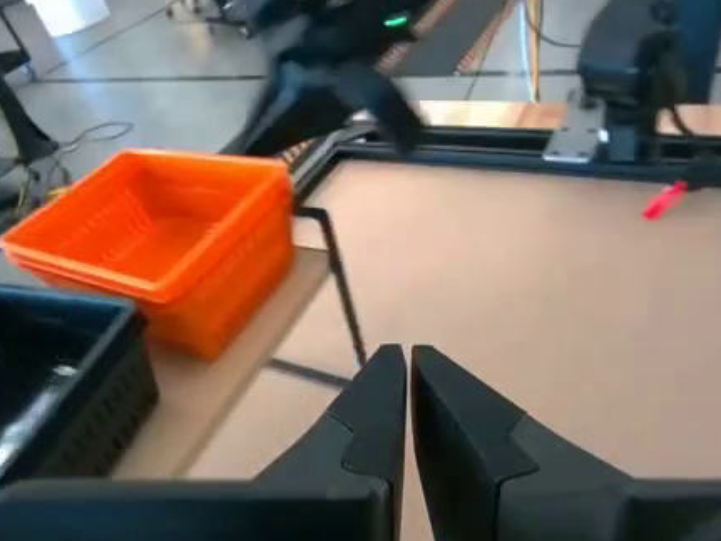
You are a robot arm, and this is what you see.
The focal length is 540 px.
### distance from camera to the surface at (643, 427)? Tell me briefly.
37.8 cm.

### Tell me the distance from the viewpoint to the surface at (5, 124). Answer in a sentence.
I'd estimate 285.5 cm.

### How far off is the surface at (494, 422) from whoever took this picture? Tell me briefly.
Depth: 7.1 cm.

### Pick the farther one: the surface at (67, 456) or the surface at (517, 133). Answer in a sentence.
That's the surface at (517, 133).

